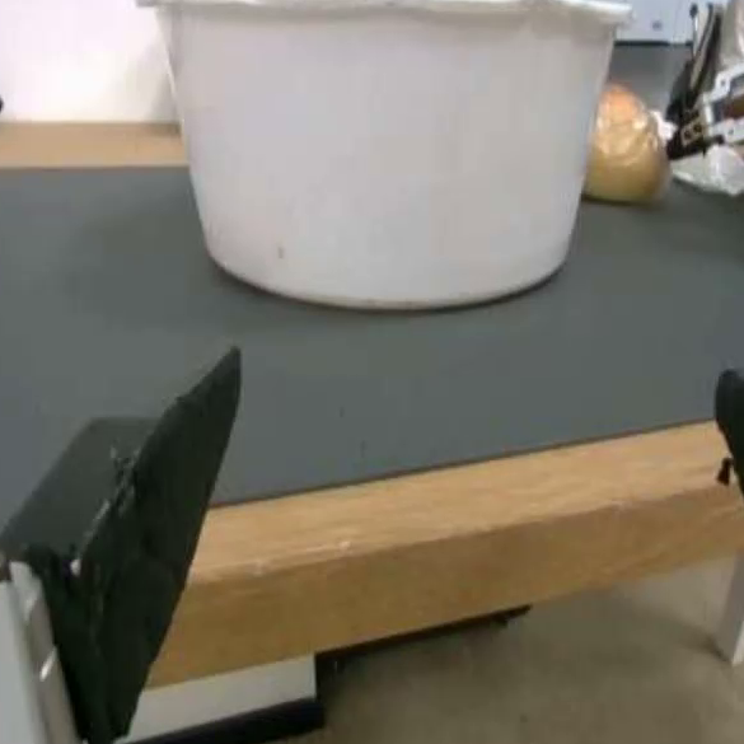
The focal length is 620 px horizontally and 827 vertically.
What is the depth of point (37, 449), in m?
0.187
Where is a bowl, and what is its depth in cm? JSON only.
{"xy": [385, 144], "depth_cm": 23.7}
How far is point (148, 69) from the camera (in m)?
0.712
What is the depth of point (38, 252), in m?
0.325
